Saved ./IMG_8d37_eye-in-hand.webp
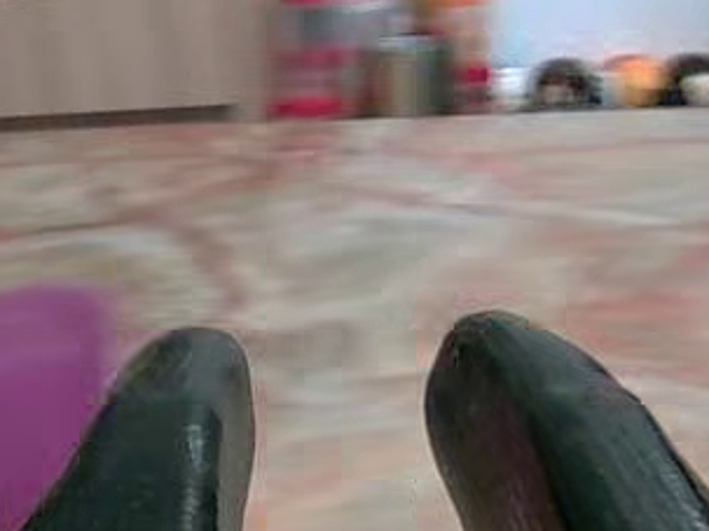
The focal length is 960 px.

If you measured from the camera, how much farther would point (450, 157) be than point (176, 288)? Roughly 31 cm.
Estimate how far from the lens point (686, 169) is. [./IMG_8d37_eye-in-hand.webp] Roughly 82 cm.
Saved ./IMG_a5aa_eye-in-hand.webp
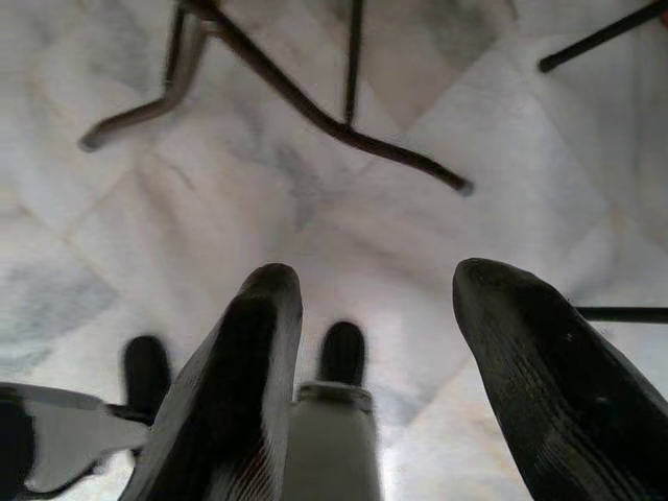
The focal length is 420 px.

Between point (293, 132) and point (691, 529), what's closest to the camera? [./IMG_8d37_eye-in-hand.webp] Point (691, 529).
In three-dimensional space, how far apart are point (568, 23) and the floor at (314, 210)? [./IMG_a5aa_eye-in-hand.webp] Roughly 56 cm.
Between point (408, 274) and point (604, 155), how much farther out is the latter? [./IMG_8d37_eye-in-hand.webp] Roughly 31 cm.
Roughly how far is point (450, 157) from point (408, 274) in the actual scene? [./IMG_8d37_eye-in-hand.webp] Roughly 32 cm.
